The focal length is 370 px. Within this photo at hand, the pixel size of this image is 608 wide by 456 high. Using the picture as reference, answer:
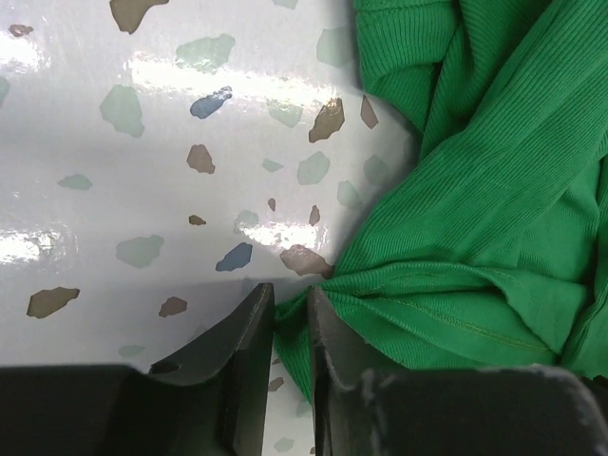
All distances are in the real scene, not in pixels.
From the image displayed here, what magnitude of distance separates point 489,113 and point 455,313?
0.101 meters

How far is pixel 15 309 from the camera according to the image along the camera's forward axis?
11.5 cm

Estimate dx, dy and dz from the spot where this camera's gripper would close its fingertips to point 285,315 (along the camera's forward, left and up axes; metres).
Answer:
(0.006, 0.002, -0.011)

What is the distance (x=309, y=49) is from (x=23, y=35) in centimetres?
8.7

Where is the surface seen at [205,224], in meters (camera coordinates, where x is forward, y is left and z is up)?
(0.136, 0.038, 0.002)

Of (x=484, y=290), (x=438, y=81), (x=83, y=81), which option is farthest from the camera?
(x=484, y=290)

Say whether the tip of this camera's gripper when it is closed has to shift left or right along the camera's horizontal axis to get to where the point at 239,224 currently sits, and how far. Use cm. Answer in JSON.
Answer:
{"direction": "left", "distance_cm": 1.9}

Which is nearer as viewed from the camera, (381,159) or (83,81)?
(83,81)

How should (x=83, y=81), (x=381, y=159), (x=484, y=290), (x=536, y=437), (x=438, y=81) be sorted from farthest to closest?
(x=484, y=290) → (x=381, y=159) → (x=438, y=81) → (x=83, y=81) → (x=536, y=437)

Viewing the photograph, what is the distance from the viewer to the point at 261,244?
0.486ft

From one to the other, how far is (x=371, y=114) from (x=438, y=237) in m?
0.063

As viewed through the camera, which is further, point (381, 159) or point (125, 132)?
point (381, 159)

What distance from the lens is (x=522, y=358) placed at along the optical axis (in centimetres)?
23.2

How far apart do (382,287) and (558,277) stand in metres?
0.151

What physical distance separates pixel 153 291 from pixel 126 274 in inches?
0.44

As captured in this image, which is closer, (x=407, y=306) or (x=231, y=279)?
(x=231, y=279)

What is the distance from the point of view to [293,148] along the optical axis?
14.4 centimetres

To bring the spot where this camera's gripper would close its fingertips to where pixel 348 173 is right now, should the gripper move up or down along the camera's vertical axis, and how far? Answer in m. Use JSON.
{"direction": "up", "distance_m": 0.049}

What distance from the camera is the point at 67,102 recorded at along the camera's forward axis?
0.108 metres

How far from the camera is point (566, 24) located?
0.346ft

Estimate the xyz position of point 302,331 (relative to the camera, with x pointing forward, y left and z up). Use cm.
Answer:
(15.5, 0.3, -4.2)

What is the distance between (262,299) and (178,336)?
44 mm

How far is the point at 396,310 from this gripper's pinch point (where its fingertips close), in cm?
5.2

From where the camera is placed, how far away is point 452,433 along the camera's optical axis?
0.099ft

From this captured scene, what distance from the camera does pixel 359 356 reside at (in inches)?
3.09

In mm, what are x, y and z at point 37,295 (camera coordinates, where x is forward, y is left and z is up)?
(117, 87, -21)

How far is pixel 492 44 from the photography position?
0.412ft
